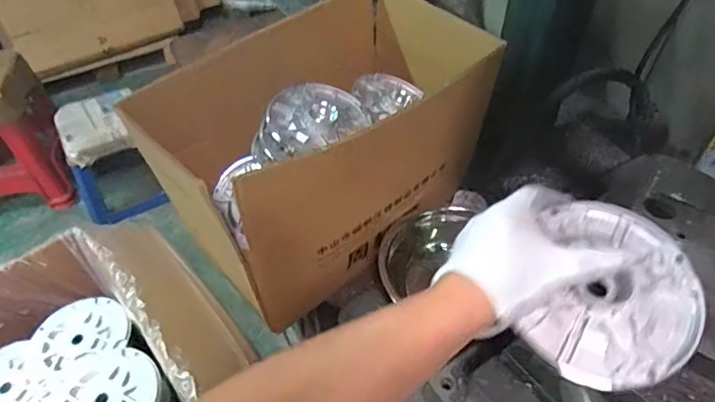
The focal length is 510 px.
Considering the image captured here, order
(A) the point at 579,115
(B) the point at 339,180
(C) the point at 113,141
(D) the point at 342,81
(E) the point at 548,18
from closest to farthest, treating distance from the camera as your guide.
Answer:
(B) the point at 339,180, (E) the point at 548,18, (D) the point at 342,81, (A) the point at 579,115, (C) the point at 113,141

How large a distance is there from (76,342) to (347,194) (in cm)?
43.0

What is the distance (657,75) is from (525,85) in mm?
541

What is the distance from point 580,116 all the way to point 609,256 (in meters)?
0.90

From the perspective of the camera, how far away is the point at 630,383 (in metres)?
0.35

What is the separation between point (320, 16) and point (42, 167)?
1.43 meters

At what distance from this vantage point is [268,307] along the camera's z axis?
28.35 inches

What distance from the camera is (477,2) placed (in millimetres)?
1570

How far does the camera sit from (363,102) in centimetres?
71.0

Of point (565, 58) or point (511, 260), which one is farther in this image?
point (565, 58)

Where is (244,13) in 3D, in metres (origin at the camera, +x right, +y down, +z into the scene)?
(-0.486, -0.803, 2.133)

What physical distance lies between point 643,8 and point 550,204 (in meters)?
0.94

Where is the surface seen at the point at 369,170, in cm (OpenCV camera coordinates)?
(1.6, -4.1, 67.1)

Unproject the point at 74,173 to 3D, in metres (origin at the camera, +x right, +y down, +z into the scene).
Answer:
(-0.903, -0.088, 1.600)

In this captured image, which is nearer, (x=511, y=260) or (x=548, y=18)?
(x=511, y=260)

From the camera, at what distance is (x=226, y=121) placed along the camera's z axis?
0.81 meters

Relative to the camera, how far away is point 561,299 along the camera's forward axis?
0.38 m

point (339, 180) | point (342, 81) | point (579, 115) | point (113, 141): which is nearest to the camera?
point (339, 180)

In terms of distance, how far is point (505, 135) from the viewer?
86.4 cm

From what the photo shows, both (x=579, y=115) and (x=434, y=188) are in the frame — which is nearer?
(x=434, y=188)

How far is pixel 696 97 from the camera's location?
113.7 centimetres

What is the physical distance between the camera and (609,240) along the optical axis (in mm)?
404

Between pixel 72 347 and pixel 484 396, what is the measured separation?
0.55m
